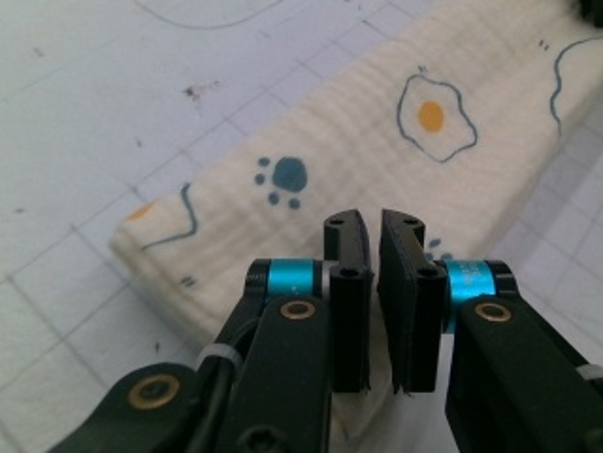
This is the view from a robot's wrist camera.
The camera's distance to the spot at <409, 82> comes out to 13.0 centimetres.
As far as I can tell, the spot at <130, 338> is 10.8 centimetres from the camera.
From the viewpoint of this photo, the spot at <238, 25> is 17.0 centimetres away.
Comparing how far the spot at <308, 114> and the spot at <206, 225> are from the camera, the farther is the spot at <308, 114>.
